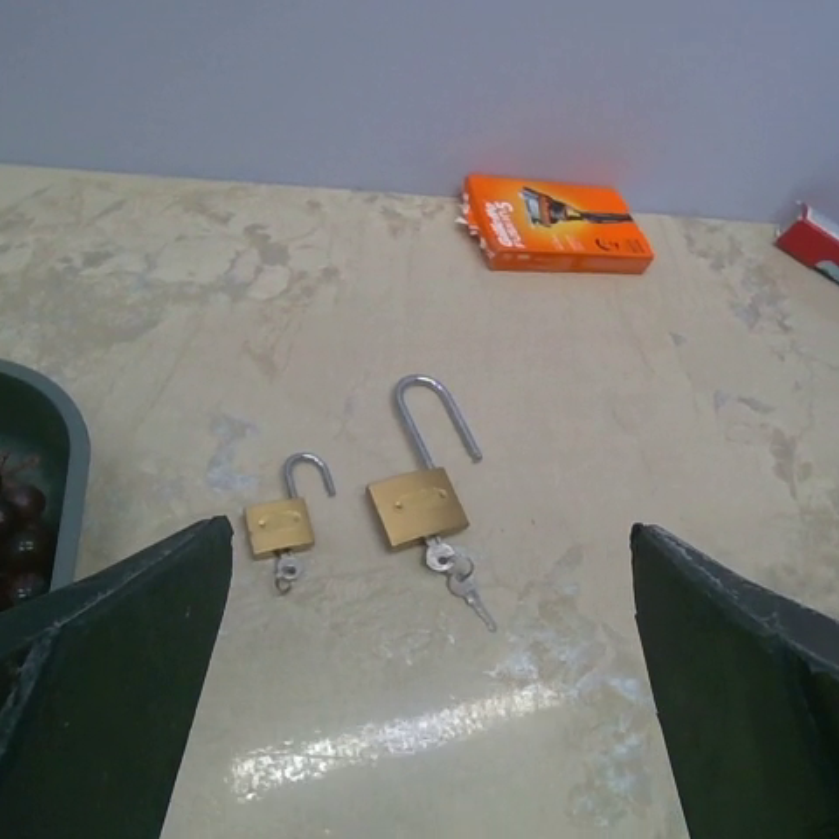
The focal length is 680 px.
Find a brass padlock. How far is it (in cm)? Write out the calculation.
Pixel: (282, 528)
Endpoints: (253, 505), (311, 529)
Size in pixels = sqrt((311 - 253)**2 + (529 - 505)**2) = 63 px
Real size ~ 3.8 cm
Distance from the camera = focal length * real size / size in pixels = 680 * 3.8 / 63 = 41.0 cm
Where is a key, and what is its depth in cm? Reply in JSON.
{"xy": [460, 581], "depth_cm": 43.5}
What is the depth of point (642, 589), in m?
0.138
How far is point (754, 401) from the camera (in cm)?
63.4
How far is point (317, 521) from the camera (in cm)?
42.8
